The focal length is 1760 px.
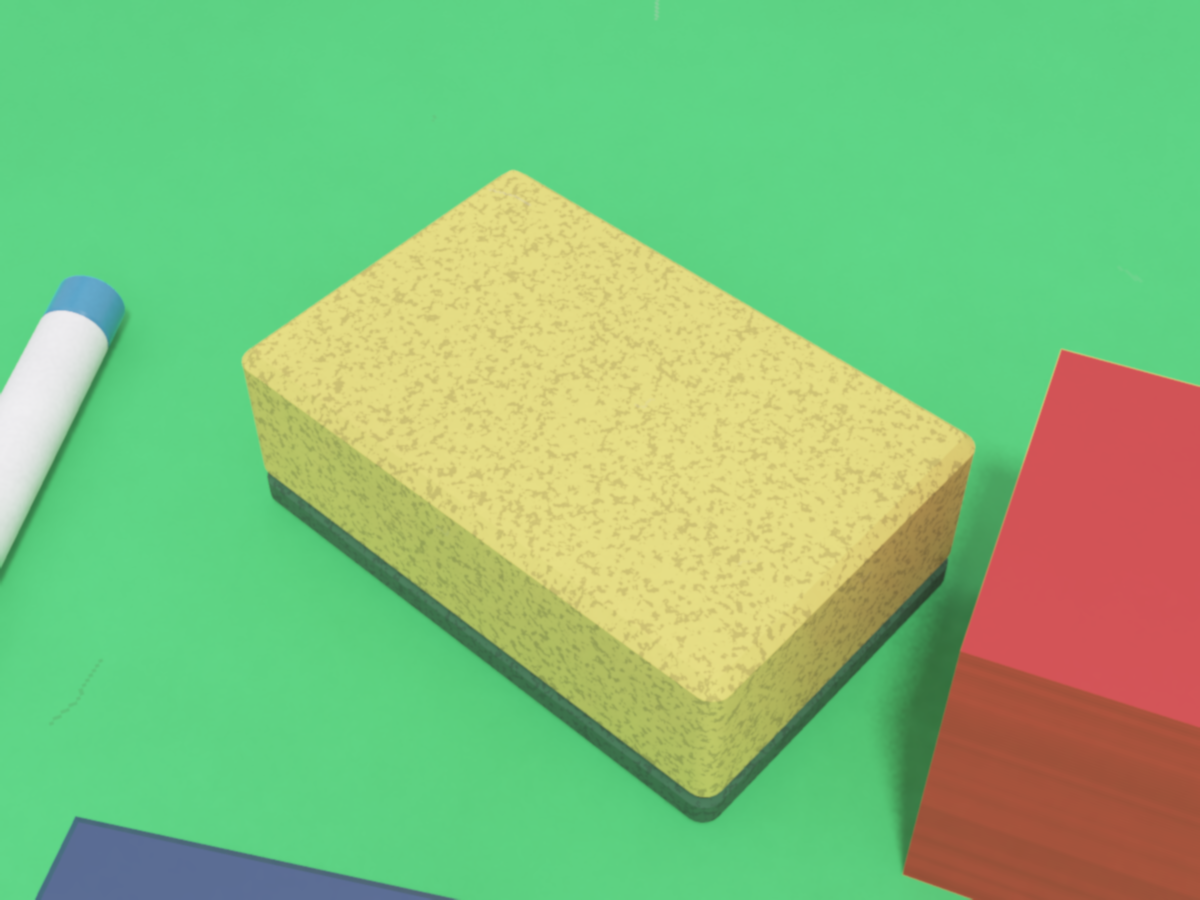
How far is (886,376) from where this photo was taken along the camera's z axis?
0.308 meters

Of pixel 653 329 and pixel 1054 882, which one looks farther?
pixel 653 329

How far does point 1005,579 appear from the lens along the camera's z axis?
211mm

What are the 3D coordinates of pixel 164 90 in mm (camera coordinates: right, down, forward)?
(-89, -74, 362)

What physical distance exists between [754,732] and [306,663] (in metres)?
0.071

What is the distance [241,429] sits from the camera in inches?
11.79

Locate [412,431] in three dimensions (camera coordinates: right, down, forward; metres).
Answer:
(-0.027, -0.003, 0.254)

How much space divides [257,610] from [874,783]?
98mm

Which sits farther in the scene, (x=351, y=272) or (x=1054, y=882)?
(x=351, y=272)

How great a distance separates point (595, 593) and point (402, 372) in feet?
0.164

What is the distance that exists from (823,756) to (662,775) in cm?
2.5

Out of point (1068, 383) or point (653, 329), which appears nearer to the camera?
point (1068, 383)

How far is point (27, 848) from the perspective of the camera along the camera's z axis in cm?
24.7

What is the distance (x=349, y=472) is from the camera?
0.855 feet

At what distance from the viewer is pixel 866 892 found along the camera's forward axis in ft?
0.794

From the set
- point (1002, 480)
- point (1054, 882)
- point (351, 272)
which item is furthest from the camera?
point (351, 272)

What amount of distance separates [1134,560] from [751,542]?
5.2cm

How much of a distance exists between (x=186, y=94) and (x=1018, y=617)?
0.224 metres

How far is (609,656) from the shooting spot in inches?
9.31

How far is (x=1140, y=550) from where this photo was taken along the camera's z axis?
21.4 cm

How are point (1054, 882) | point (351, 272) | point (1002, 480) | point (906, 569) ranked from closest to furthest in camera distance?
1. point (1054, 882)
2. point (906, 569)
3. point (1002, 480)
4. point (351, 272)

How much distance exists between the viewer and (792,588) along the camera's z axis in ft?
0.771

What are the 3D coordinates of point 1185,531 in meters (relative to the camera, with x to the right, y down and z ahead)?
(0.072, 0.010, 0.216)
